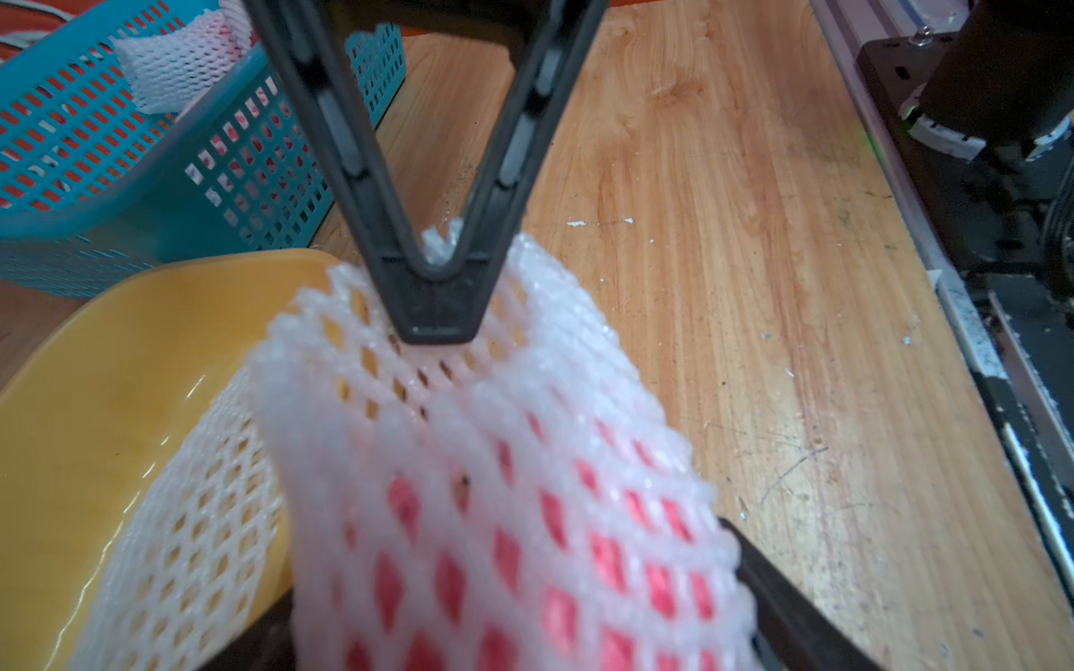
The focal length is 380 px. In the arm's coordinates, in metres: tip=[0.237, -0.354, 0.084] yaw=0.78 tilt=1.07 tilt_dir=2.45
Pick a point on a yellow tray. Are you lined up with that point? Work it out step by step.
Yellow tray: at (113, 390)
Going straight down, the gripper lands at: (575, 558)
Offset right in the picture ≈ -0.222 m
Offset up in the picture ≈ 0.070 m
Picture right, in the arm's axes = (cos(yaw), sin(yaw)) = (cos(0.78), sin(0.78)) = (0.711, 0.703)
Picture up, in the arm's axes = (-sin(yaw), cos(yaw)) = (-0.703, 0.711)
Move = offset right * picture right + offset up * picture up = -0.222 * (0.711, 0.703) + 0.070 * (-0.703, 0.711) = (-0.207, -0.106) m
New position = tip + move = (0.237, -0.354) + (-0.207, -0.106) = (0.030, -0.460) m
Distance to move = sqrt((-0.207)^2 + (-0.106)^2) = 0.233 m
Lined up (within 0.02 m)? 0.233 >= 0.02, so no
